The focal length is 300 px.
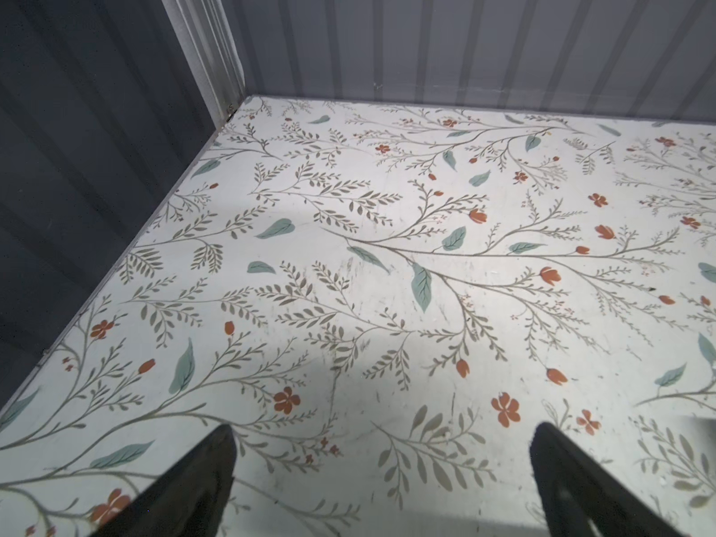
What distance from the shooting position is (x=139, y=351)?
8.09 inches

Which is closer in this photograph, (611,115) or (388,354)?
(388,354)

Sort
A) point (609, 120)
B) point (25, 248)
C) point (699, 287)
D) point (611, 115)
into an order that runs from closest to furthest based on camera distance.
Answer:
point (699, 287) → point (25, 248) → point (609, 120) → point (611, 115)

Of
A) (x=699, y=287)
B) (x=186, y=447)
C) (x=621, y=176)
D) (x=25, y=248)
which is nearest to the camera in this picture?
(x=186, y=447)

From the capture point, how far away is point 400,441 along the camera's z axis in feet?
0.533

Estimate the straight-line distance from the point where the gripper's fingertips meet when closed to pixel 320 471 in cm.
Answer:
8.4

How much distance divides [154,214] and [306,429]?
0.973 feet

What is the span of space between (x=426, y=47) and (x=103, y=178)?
0.369 meters

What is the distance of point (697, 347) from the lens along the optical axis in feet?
0.581

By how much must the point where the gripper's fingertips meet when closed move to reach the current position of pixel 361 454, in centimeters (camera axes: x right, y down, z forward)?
(-0.5, 4.2, 6.7)

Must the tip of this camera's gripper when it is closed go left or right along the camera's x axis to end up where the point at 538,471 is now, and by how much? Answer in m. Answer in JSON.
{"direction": "right", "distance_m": 0.047}

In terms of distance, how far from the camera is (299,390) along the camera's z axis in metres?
0.183

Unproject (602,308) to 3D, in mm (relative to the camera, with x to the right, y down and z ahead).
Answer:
(173, 26, 198)

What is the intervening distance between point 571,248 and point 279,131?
31.4 cm

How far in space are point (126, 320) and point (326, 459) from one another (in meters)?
0.164

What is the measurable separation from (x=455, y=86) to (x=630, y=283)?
30.8 cm

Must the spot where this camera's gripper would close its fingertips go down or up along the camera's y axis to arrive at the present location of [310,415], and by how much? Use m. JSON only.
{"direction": "down", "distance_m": 0.027}

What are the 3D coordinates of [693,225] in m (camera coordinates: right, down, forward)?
(0.289, -0.035, 0.235)

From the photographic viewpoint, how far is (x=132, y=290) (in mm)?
234

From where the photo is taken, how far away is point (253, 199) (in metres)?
0.284

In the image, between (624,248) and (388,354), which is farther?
(624,248)

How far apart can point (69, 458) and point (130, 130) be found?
275mm

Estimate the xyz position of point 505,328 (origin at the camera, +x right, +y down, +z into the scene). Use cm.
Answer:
(10.0, 3.8, 19.5)

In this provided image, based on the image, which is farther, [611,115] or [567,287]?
[611,115]

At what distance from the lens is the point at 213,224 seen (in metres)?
0.269

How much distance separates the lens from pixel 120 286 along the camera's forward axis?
0.236 m

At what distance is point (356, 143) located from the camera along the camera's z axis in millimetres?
329
